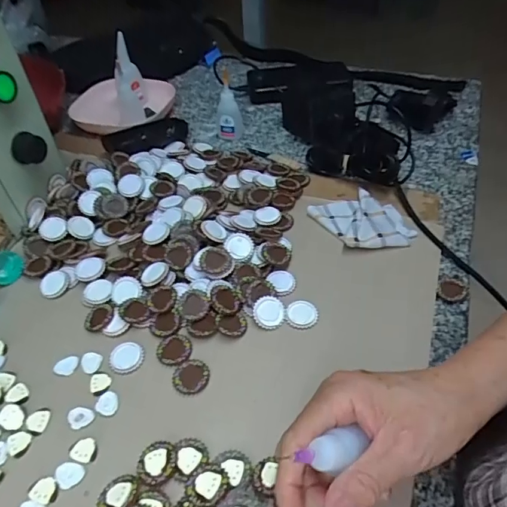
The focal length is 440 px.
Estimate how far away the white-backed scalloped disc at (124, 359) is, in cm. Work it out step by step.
Edges: (109, 358), (143, 357)
Physical span: about 2.9 cm
Apparent span = sqrt((143 - 109)^2 + (358 - 357)^2) = 34 px
Distance = focal length * physical span / apparent span = 440 * 2.9 / 34 = 37.5 cm
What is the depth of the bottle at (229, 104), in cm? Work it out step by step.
Edges: (224, 68), (235, 139)
Physical span: about 9.3 cm
Apparent span = sqrt((235 - 224)^2 + (139 - 68)^2) = 72 px
Distance = focal length * physical span / apparent span = 440 * 9.3 / 72 = 56.8 cm
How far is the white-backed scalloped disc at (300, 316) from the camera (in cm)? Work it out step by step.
Edges: (285, 315), (318, 315)
Physical span: about 2.9 cm
Apparent span = 318 - 285 = 33 px
Distance = focal length * physical span / apparent span = 440 * 2.9 / 33 = 38.7 cm
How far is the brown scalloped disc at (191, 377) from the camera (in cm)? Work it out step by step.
Edges: (172, 377), (210, 376)
Physical span: about 3.0 cm
Apparent span = sqrt((210 - 172)^2 + (377 - 376)^2) = 38 px
Distance = focal length * physical span / apparent span = 440 * 3.0 / 38 = 34.7 cm
